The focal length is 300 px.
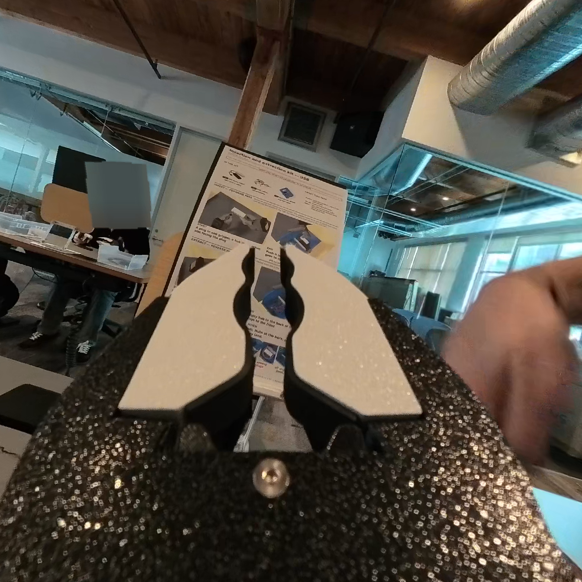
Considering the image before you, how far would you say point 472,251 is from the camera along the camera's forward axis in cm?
463.5

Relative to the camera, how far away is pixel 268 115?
12.187 feet

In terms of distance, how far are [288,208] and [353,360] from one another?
539 mm

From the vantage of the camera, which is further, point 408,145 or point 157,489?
point 408,145

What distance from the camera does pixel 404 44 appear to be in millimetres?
2505

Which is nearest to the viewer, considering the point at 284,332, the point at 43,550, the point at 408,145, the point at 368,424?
the point at 43,550

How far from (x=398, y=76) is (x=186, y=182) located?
2.803m

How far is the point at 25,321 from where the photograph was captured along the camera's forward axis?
2299mm

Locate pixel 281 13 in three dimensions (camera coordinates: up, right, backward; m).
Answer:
(2.130, -0.079, -2.143)

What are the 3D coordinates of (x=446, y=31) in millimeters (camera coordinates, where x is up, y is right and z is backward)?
(2234, 1319, -2523)

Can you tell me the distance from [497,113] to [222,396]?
3493 mm

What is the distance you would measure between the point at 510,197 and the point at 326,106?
267.9 cm

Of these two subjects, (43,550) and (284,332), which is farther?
(284,332)

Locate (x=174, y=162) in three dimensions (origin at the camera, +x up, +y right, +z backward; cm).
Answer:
(171.3, -154.7, -373.8)

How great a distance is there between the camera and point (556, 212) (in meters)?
3.942

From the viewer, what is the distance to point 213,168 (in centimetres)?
56.2

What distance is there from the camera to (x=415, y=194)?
446.0cm

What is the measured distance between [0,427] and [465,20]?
3.711 meters

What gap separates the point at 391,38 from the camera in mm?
2491

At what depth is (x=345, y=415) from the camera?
6.7 centimetres

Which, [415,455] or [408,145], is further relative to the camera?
[408,145]

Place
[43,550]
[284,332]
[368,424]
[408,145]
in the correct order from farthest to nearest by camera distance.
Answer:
[408,145], [284,332], [368,424], [43,550]

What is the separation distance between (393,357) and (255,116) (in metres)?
2.873
